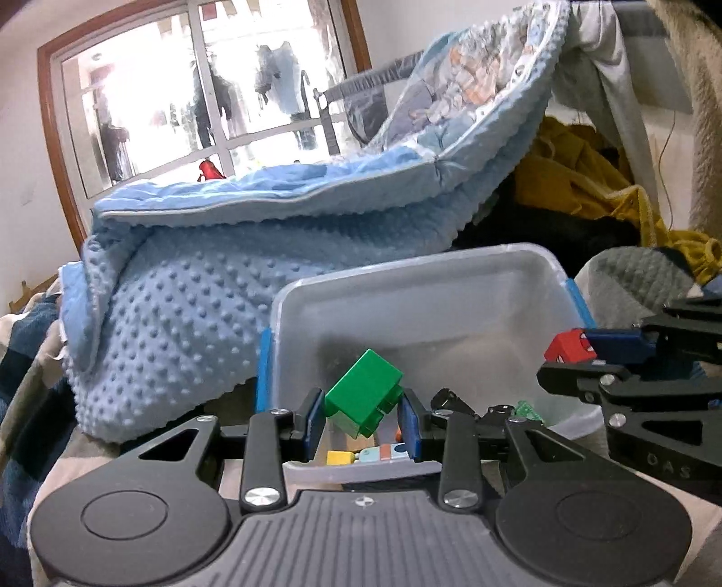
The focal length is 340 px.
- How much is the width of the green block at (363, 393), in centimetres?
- 3.4 centimetres, roughly.
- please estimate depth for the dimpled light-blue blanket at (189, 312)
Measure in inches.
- 12.6 inches from the camera.
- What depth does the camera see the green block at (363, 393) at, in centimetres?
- The camera is 13.4 centimetres from the green block at (363, 393).
